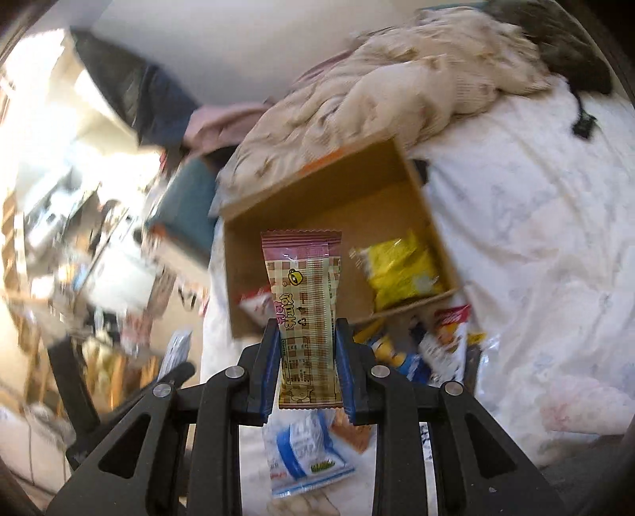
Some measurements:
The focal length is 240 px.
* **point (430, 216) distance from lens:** 0.21 m
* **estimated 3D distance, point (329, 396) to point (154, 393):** 0.08 m
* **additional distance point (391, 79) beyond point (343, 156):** 0.10 m
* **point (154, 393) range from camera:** 0.06 m
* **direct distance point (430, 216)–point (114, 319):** 2.64 m
